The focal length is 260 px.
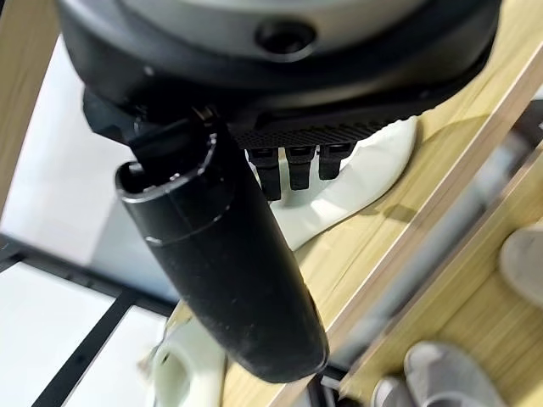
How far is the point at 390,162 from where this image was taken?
0.17 m

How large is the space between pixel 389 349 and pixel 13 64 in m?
0.67

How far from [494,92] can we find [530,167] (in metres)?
0.37

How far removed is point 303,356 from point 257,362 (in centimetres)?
1.5

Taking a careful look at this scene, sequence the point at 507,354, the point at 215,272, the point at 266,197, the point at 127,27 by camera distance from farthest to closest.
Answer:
the point at 507,354
the point at 266,197
the point at 215,272
the point at 127,27

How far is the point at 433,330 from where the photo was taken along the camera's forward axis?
493 millimetres

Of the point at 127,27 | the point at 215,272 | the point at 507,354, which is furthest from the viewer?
the point at 507,354

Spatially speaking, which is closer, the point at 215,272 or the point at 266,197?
the point at 215,272

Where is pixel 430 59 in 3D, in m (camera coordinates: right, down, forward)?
(0.029, -0.027, 0.047)

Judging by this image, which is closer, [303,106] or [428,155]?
[303,106]

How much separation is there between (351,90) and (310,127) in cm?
1.7

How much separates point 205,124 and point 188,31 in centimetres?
1.7

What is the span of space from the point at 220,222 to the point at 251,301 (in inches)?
1.01

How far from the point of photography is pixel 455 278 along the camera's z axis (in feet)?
1.50

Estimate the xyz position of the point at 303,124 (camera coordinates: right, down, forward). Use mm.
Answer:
(8, -21, 64)

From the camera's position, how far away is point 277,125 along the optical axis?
64 mm

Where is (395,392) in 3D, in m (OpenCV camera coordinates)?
(0.237, 0.345, 0.485)

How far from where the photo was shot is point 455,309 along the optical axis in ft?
1.55

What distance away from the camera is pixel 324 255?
0.20 metres

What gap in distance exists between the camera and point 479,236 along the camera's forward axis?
43.3 centimetres

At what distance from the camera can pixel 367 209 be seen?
7.26 inches

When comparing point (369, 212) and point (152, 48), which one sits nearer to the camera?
point (152, 48)

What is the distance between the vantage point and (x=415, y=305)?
0.48 metres
